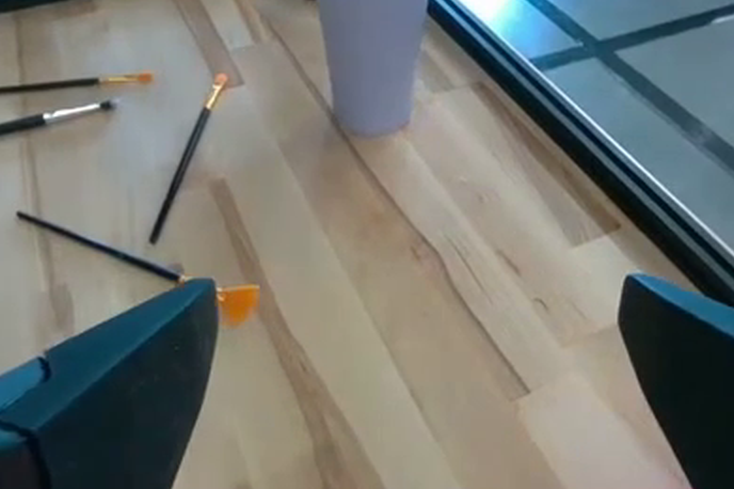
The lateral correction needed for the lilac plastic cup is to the left.
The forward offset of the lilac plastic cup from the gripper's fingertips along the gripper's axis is 0.287 m.
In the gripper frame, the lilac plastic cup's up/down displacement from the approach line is 0.040 m up.
